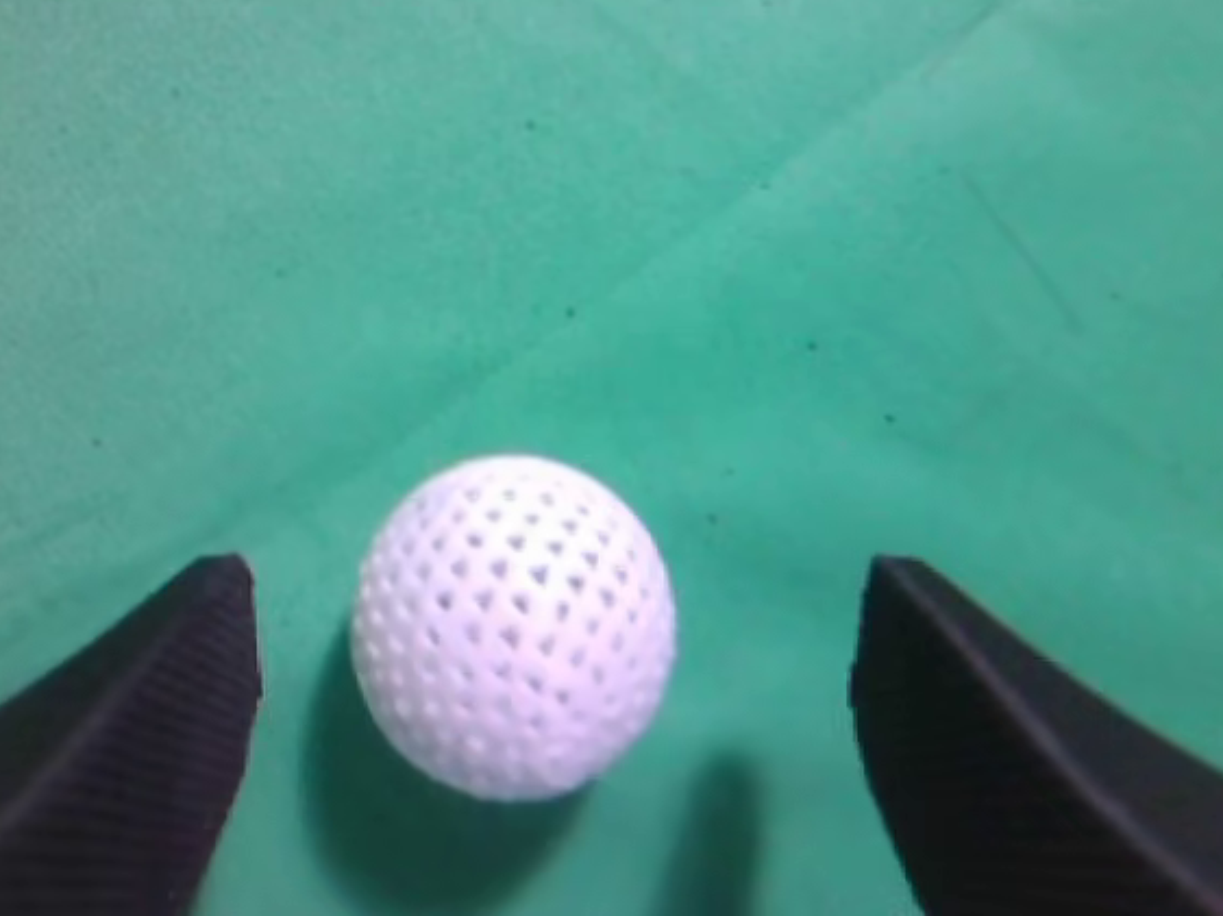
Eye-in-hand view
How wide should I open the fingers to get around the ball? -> 39 mm
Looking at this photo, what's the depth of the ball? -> 120 mm
